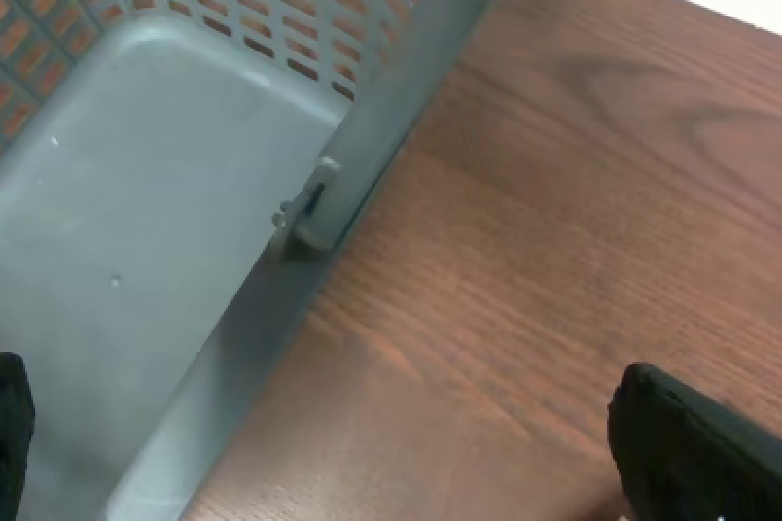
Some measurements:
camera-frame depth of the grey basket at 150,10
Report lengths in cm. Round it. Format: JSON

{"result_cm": 46}

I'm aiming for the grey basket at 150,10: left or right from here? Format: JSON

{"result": "left"}

